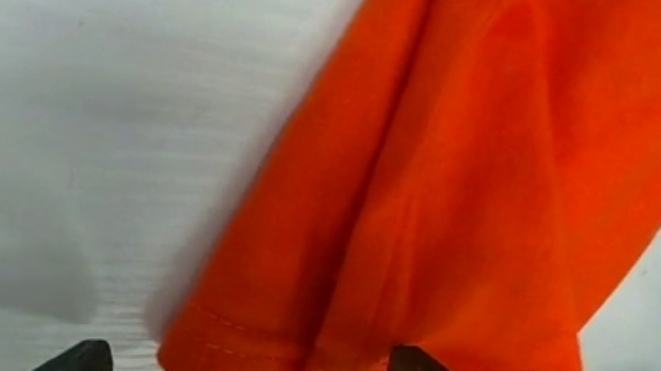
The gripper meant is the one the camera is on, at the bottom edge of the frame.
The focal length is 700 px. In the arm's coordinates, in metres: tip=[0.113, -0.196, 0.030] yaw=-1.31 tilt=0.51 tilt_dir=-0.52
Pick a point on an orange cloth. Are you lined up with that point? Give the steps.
Orange cloth: pixel (595, 11)
Going straight down, the gripper lands at: (233, 337)
Error right in the image ~ 0.079 m
Error up in the image ~ 0.065 m
Image right, in the arm's axes = (cos(yaw), sin(yaw)) = (cos(-1.31), sin(-1.31)) = (0.258, -0.966)
Image up, in the arm's axes = (-sin(yaw), cos(yaw)) = (0.966, 0.258)
Move = error right * image right + error up * image up = 0.079 * (0.258, -0.966) + 0.065 * (0.966, 0.258) = (0.083, -0.060) m
Target = tip + move = (0.113, -0.196) + (0.083, -0.060) = (0.196, -0.256) m
Distance to move = sqrt(0.083**2 + (-0.060)**2) = 0.102 m
Lined up (within 0.02 m)? 0.102 >= 0.02, so no
